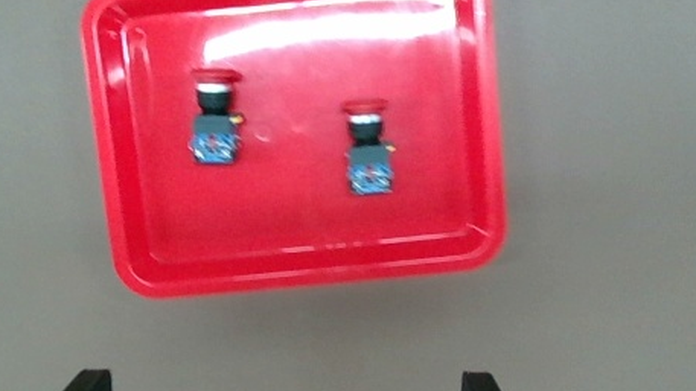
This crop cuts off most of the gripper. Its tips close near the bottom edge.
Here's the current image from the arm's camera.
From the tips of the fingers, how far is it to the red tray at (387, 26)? 0.385 m
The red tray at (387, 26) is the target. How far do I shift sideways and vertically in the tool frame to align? right: 0.062 m and up: 0.147 m
